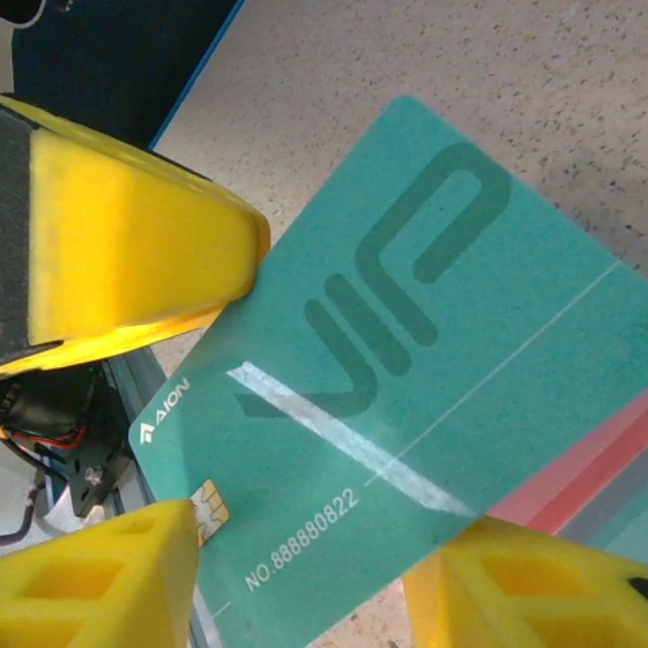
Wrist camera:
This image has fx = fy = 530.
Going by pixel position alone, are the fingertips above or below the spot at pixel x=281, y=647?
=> Above
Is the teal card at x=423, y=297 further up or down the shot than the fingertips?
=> Up
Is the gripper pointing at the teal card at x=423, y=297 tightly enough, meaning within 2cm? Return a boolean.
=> False
